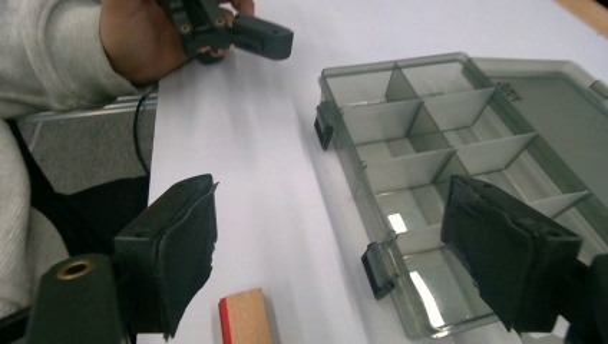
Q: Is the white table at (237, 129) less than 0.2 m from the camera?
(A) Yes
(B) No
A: B
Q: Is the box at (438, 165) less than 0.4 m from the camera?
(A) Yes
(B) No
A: A
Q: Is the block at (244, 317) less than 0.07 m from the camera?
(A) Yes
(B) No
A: B
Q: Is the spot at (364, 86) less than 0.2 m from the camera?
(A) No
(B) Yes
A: A
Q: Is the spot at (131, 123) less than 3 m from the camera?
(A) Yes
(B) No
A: A
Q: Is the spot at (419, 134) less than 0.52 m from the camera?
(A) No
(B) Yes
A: B
